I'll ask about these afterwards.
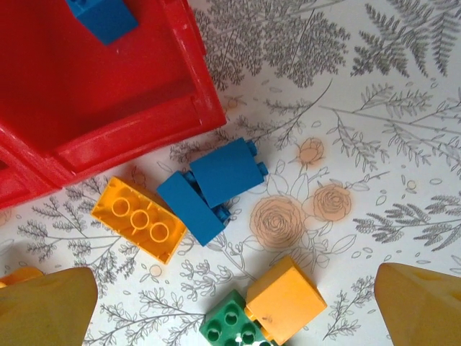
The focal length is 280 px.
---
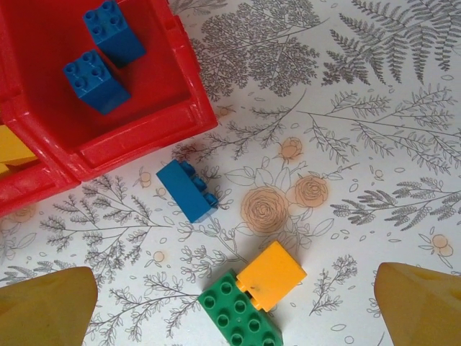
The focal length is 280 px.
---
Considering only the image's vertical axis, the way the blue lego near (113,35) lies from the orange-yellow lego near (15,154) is up.
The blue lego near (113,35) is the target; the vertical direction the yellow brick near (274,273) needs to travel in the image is up.
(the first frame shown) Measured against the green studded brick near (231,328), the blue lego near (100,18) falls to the left in the image.
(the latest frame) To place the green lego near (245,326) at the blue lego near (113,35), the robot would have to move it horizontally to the left in the image.
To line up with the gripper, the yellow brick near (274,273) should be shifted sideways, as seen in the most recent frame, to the left.
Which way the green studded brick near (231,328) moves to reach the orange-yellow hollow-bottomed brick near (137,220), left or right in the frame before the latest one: left.
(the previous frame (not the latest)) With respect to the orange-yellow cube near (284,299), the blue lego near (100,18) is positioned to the left in the frame.
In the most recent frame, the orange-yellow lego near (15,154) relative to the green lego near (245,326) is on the left.
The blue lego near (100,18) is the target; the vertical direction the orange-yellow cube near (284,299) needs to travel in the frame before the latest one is up.
